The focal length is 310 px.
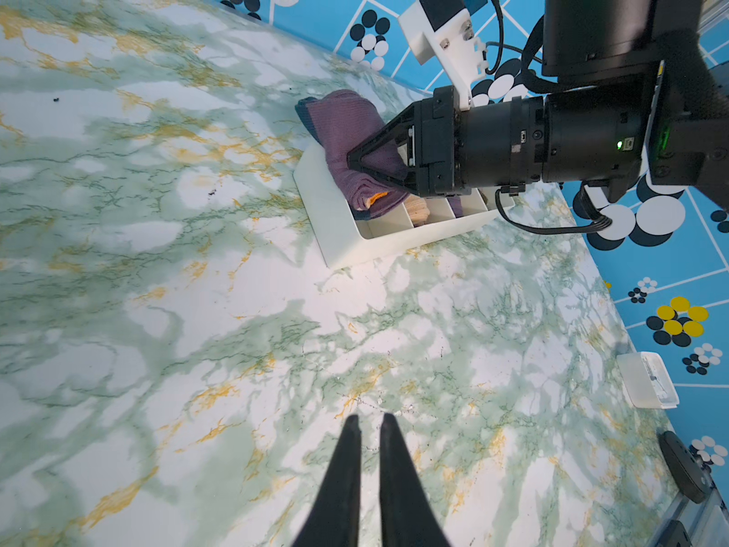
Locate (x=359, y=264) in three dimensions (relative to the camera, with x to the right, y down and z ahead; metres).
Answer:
(-0.004, -0.011, 0.341)

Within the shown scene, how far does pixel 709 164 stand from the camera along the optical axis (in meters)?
0.165

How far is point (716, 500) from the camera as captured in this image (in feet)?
1.881

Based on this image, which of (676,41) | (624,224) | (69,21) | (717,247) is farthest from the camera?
(624,224)

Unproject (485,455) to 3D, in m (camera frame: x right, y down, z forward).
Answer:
(0.131, 0.182, 0.341)

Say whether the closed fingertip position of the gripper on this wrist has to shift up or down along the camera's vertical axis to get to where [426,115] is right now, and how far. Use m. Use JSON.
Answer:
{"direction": "up", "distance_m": 0.148}

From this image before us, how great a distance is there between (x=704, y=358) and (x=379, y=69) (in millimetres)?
810

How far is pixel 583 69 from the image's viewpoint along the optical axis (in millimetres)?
174

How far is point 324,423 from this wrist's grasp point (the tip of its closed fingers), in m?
0.186

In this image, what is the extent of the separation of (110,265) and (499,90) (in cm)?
73.6

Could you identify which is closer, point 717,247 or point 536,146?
point 536,146

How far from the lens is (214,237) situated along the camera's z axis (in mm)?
268

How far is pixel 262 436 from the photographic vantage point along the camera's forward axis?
0.239 metres

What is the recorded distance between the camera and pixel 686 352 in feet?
2.024

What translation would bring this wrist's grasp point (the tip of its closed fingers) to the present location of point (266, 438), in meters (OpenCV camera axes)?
(-0.074, 0.070, 0.142)

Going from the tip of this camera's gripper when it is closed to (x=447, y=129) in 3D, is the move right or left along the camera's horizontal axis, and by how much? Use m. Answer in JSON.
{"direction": "right", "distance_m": 0.055}

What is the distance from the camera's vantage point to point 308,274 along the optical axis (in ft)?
0.998

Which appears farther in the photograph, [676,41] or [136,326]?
[136,326]

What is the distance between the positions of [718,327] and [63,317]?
0.950 meters

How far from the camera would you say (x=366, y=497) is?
0.864 feet

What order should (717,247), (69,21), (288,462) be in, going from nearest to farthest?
(288,462)
(69,21)
(717,247)

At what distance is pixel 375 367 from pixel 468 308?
16.9cm

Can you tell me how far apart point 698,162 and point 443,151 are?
14.3 cm

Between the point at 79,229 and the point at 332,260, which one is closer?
the point at 79,229

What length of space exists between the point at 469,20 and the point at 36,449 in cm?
37.1

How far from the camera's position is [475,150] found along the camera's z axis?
0.690 ft

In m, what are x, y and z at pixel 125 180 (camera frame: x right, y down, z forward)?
(-0.193, -0.071, 0.246)
